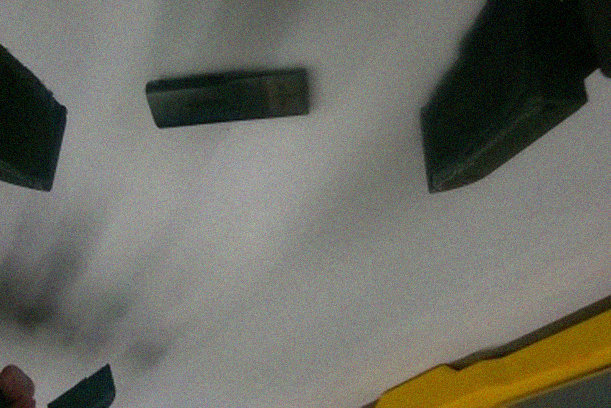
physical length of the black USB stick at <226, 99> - 6.1 cm
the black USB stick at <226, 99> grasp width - 1.7 cm
